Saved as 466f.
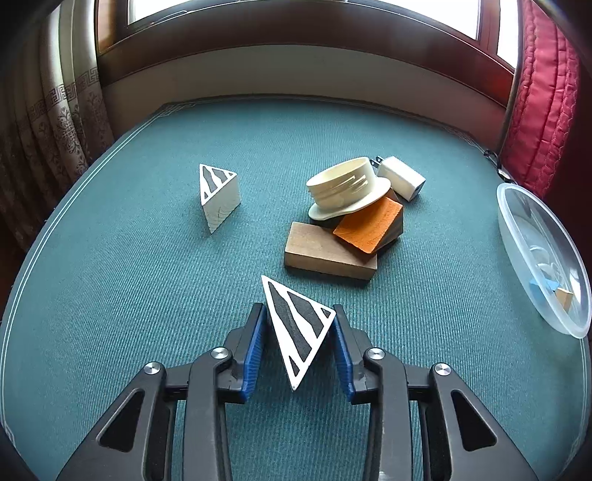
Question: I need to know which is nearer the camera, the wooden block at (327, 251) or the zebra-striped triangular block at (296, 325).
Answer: zebra-striped triangular block

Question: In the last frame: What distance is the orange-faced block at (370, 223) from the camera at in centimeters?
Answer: 13.9

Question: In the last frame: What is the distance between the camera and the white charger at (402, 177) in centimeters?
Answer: 19.3

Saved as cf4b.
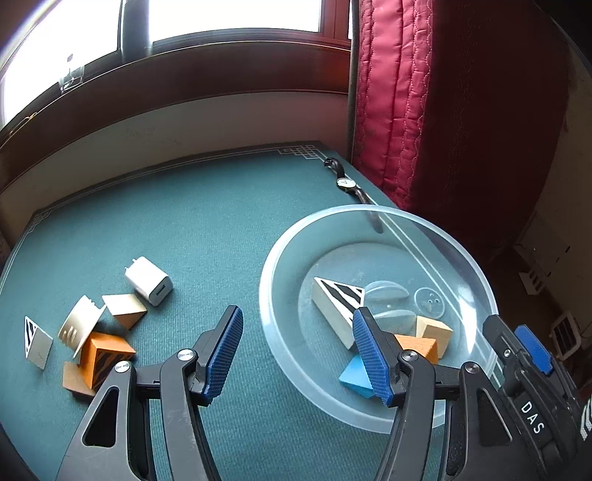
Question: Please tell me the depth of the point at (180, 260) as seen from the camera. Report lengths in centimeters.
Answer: 22.1

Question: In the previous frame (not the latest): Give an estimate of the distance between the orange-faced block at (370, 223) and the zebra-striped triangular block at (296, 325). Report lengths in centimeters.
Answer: 8.0

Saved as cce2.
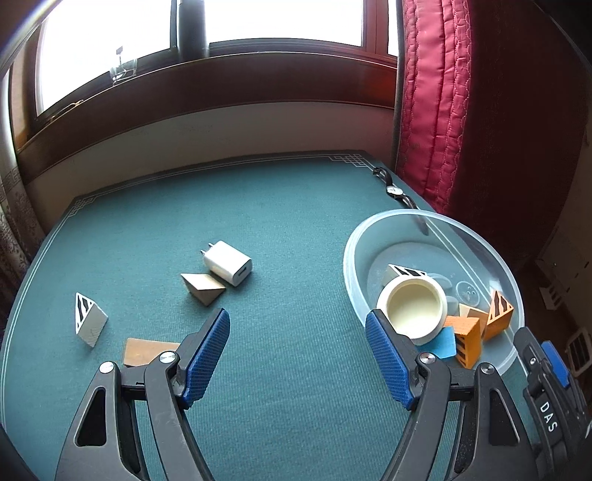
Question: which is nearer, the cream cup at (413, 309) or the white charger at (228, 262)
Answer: cream cup

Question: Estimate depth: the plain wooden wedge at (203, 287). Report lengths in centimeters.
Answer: 19.1

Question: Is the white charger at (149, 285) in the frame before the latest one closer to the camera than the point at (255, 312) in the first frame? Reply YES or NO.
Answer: NO

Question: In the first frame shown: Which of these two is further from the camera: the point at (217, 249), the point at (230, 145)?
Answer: point at (230, 145)

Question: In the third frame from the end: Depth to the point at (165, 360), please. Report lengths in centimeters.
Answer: 10.3

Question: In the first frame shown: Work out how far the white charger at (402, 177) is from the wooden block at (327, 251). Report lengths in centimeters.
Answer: 11.6

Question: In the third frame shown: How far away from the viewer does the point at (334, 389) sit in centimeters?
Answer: 14.7

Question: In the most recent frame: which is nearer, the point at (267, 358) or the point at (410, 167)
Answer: point at (267, 358)

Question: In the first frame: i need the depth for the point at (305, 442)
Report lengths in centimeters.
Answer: 8.1

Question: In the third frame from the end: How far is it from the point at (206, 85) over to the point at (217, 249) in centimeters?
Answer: 44.8

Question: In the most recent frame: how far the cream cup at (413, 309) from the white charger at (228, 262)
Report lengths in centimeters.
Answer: 17.4

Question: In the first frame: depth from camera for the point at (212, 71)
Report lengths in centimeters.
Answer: 36.9

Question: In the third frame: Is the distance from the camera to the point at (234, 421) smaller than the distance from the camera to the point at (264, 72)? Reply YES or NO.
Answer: YES

